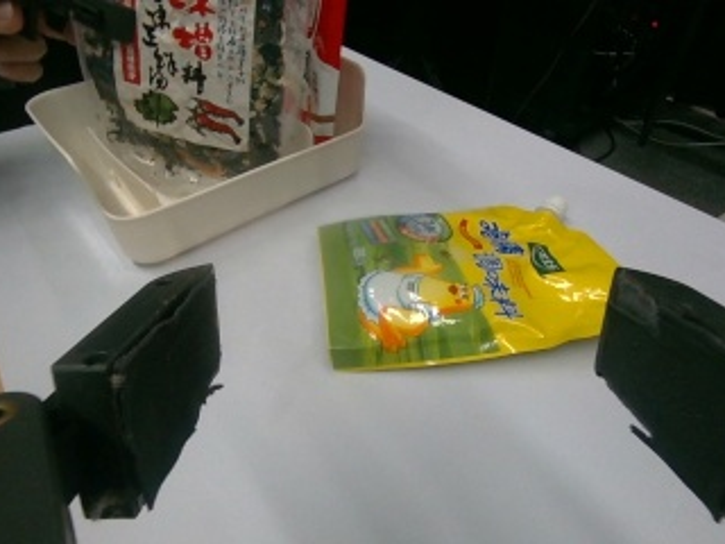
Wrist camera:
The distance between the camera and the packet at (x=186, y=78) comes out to 13 inches.
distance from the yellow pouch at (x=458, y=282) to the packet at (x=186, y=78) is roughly 9 inches
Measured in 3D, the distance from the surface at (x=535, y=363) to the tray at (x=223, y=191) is 9 inches.
